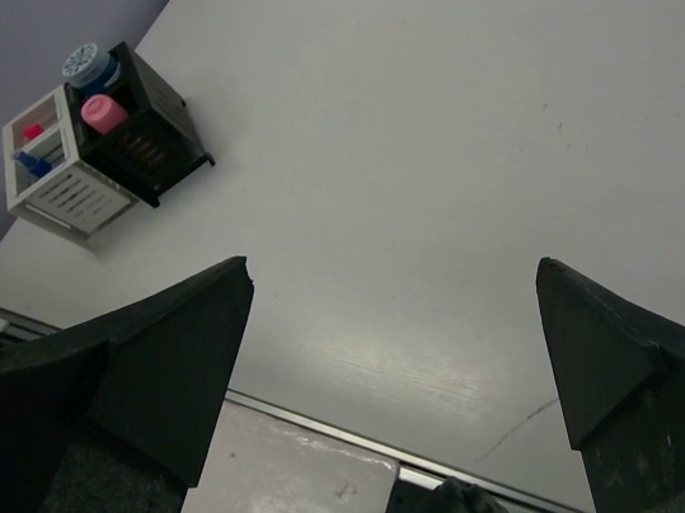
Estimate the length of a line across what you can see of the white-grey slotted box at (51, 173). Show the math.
True size ≈ 20.4 cm
Edges: (15, 118), (92, 234)
Size in the image = sqrt((92 - 15)^2 + (234 - 118)^2) = 139 px
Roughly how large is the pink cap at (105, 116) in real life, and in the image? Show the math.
True size ≈ 4.6 cm
Edges: (88, 99), (116, 126)
Size in the image = sqrt((116 - 88)^2 + (126 - 99)^2) = 39 px
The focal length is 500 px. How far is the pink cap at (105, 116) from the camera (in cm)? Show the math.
Distance from the camera = focal length * true size / size in the image = 500 * 4.6 / 39 = 59.0 cm
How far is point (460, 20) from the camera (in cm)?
70.5
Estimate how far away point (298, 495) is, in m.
0.456
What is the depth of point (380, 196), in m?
0.598
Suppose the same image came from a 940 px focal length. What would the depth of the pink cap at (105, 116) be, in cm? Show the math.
Distance from the camera = focal length * true size / size in the image = 940 * 4.6 / 39 = 110.9 cm
